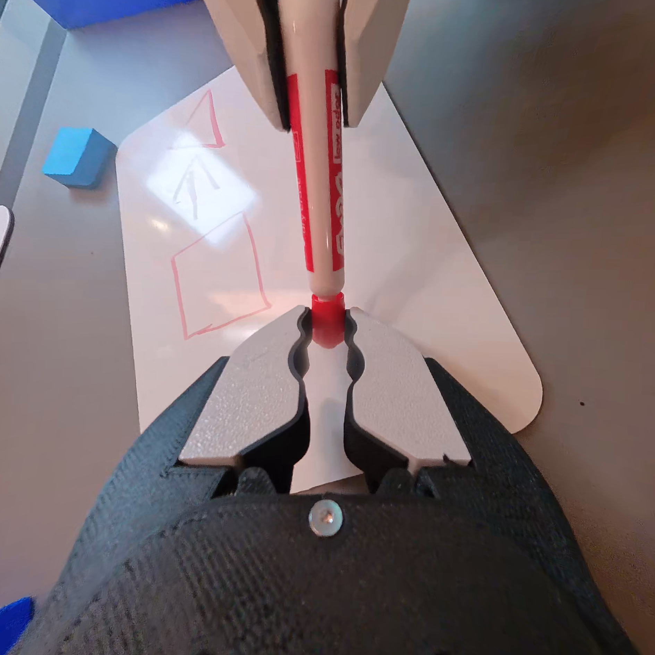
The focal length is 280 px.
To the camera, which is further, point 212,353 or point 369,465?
point 212,353

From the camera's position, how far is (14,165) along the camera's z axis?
1.043 feet

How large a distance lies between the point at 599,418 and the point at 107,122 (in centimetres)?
44.5

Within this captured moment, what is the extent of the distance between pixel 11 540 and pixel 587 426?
36.9 centimetres

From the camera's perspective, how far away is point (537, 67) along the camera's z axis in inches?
6.28

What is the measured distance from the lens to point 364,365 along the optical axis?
9.1 centimetres

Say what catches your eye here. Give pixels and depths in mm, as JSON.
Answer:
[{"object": "whiteboard", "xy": [408, 245], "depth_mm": 160}, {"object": "cap", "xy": [326, 326], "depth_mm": 131}, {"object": "marker", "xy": [321, 210], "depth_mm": 104}]

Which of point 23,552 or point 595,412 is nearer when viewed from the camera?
point 595,412

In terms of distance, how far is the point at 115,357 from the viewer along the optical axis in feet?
0.691

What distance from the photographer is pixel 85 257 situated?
0.246 metres

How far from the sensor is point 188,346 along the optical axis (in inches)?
7.56

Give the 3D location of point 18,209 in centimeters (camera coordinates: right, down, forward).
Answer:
(-32.6, -12.4, 29.6)

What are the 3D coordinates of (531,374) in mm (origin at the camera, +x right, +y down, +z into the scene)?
(95, 22, 129)

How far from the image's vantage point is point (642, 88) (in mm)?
141

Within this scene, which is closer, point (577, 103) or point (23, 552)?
point (577, 103)

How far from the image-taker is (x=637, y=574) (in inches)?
4.20

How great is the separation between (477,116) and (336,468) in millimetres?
215

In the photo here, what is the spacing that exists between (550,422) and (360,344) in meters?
0.098
